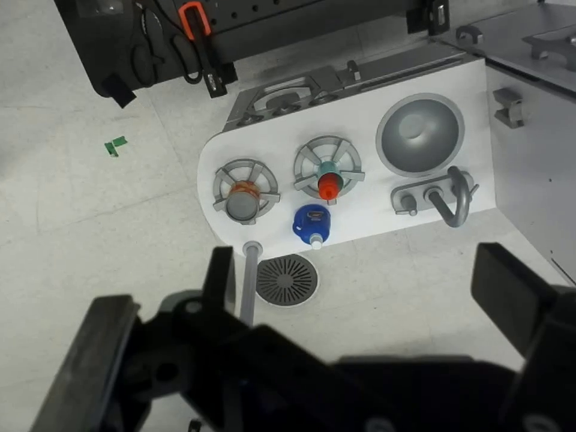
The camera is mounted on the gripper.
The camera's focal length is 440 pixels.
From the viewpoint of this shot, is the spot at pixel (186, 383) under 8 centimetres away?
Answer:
no
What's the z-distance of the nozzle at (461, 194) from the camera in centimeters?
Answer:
81 centimetres
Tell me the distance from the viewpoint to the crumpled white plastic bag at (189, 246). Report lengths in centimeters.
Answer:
This photo doesn't show any crumpled white plastic bag.
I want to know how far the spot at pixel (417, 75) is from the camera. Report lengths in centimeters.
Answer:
82 centimetres
